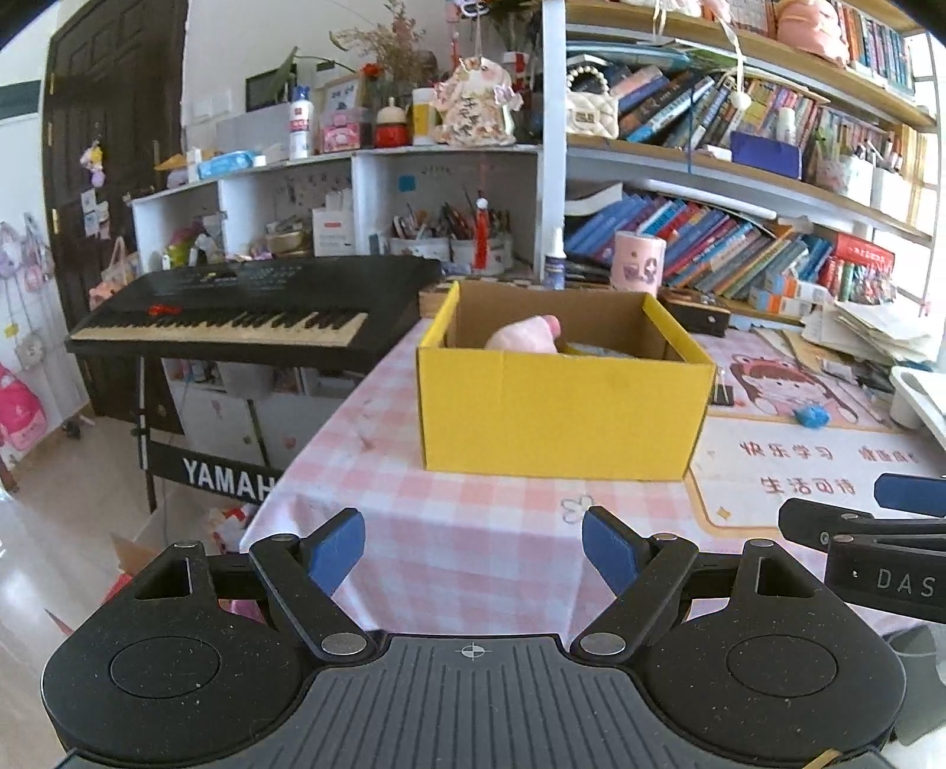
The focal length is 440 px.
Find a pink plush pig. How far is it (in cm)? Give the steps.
Pixel: (533, 335)
Edges: (497, 331), (559, 334)
Span in pixels = sqrt((559 - 497)^2 + (334 - 331)^2) = 62 px
Real span: about 5.7 cm
Distance = focal length * real span / span in pixels = 440 * 5.7 / 62 = 40.5 cm
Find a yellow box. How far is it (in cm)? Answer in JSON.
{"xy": [530, 414], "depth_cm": 34.2}
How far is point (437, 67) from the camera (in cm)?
74.7
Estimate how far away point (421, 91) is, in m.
0.685
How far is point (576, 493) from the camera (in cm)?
35.8
